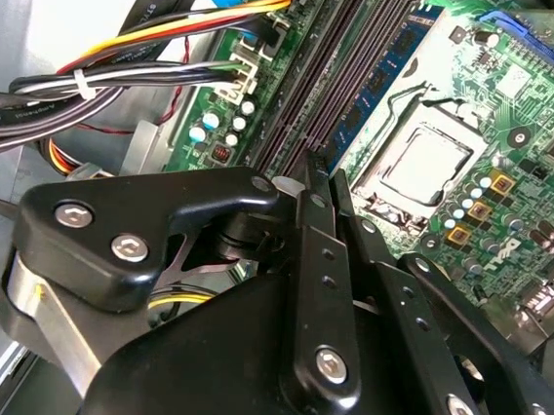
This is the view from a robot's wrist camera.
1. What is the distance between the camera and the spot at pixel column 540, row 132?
About 19.4 cm.
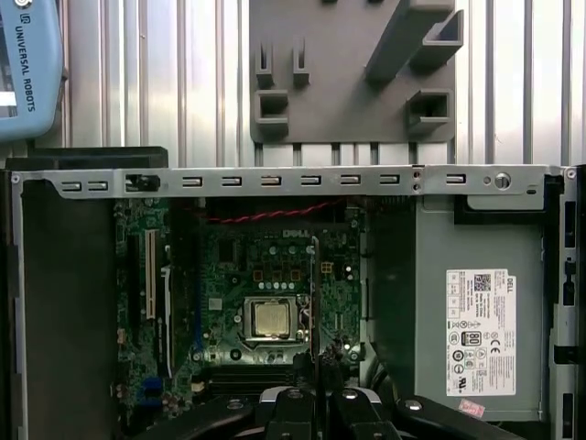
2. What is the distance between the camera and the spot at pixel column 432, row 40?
About 32.5 cm.
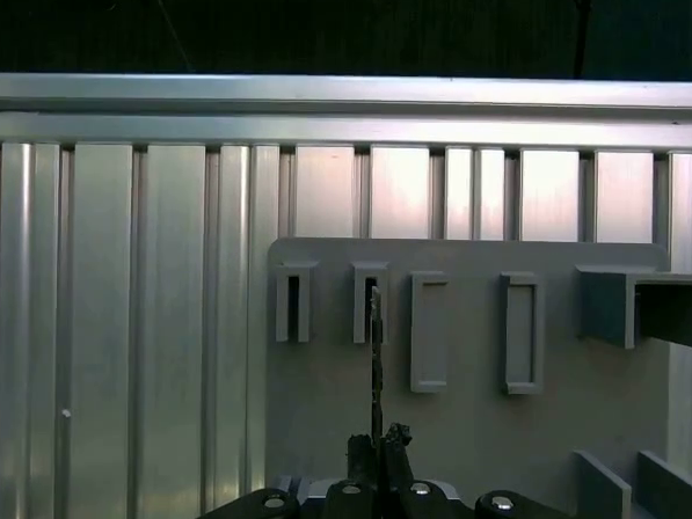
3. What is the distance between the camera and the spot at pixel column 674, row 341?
About 21.4 cm.
